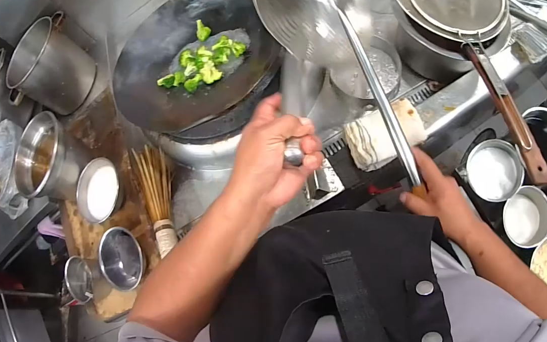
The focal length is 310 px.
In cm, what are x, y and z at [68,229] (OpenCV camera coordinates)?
(-62.2, 18.9, 77.4)

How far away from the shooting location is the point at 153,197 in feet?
2.24

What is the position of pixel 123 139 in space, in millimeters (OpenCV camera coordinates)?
(-424, -78, 792)

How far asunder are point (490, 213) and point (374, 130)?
0.970 ft

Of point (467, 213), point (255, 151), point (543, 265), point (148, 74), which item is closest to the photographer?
point (255, 151)

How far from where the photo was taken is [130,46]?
26.07 inches

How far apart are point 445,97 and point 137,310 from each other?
2.296ft

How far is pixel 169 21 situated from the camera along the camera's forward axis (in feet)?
2.32

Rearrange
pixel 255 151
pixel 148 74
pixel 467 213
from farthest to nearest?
pixel 148 74, pixel 467 213, pixel 255 151

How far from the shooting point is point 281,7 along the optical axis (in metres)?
0.50

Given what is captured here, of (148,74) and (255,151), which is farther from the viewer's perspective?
(148,74)

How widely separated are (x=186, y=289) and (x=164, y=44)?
61.3 centimetres

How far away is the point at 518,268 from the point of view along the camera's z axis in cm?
30.4

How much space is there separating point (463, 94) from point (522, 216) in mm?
309

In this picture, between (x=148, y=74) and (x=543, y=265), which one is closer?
(x=543, y=265)

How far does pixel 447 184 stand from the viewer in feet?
1.20

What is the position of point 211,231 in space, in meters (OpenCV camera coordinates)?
(-0.065, 0.064, 0.317)

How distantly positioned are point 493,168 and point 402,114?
21.7cm

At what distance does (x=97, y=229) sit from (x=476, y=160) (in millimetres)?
927

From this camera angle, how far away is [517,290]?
286 mm

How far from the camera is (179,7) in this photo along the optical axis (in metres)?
0.71

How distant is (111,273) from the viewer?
0.66 m
